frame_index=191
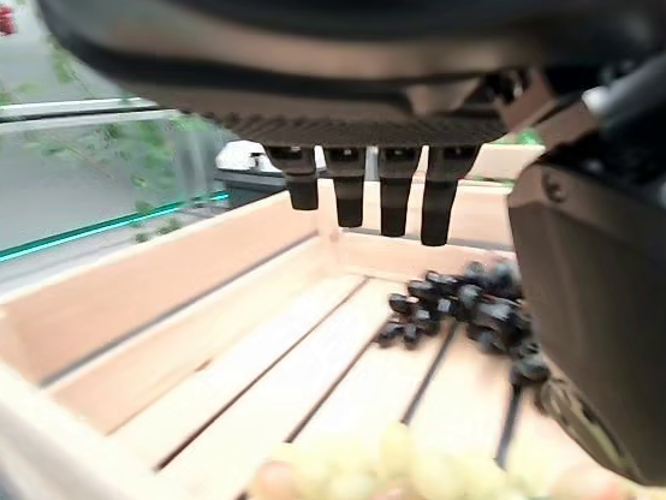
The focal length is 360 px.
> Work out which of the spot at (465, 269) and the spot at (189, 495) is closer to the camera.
The spot at (189, 495)
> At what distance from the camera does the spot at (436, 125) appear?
Roughly 70 mm
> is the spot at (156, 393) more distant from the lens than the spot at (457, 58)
Yes
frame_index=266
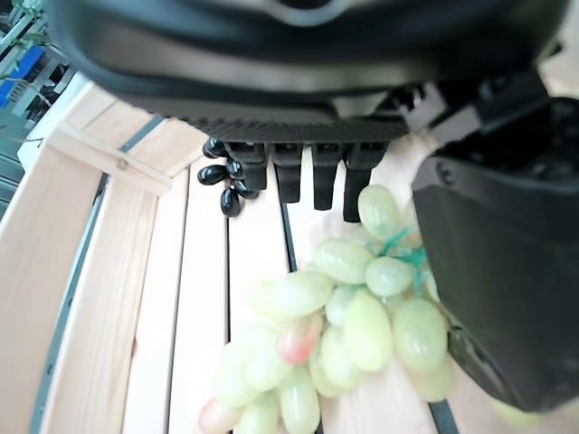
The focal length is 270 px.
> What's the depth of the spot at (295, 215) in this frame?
Roughly 208 mm
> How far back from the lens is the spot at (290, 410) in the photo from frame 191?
Roughly 266 mm
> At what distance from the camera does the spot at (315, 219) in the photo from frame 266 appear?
Roughly 197 mm
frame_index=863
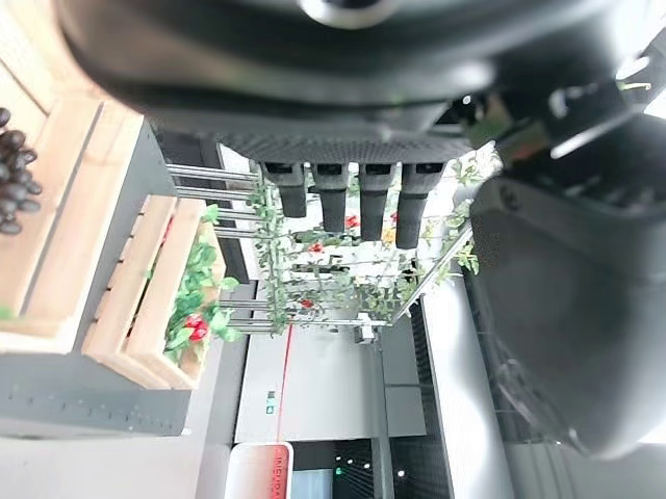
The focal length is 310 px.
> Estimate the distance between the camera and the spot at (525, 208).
Roughly 74 mm
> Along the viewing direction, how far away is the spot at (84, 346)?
Roughly 583 mm
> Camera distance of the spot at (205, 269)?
Roughly 957 mm
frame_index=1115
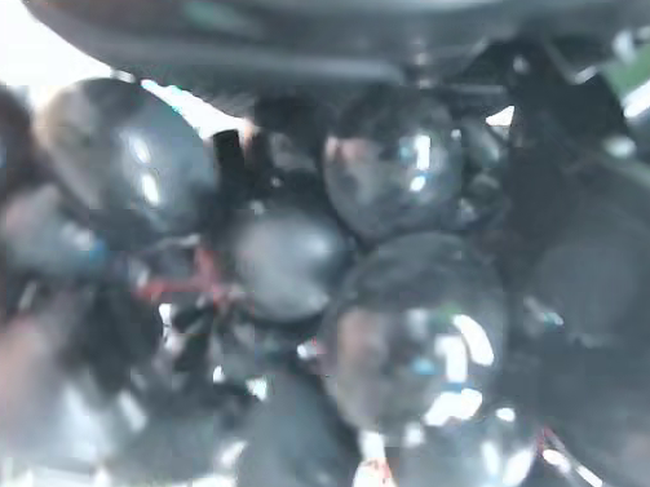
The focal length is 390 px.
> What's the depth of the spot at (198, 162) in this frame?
Roughly 72 mm
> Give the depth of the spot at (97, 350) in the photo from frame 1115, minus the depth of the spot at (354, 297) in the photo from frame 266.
-60 mm
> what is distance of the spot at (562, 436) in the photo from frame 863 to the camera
Roughly 90 mm
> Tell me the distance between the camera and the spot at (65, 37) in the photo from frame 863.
Roughly 46 mm
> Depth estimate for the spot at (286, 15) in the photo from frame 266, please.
Roughly 40 mm
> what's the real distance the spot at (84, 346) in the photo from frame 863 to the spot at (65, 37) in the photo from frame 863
Roughly 723 mm
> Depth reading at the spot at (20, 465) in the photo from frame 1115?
Roughly 79 mm
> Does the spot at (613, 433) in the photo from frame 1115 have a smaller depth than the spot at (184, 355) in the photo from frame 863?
Yes
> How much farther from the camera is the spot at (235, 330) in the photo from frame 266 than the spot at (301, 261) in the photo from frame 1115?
123 mm
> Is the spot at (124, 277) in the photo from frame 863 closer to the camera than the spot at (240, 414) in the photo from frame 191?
No
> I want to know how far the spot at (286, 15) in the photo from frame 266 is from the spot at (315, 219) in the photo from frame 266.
Roughly 160 mm
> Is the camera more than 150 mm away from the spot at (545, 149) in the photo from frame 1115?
No
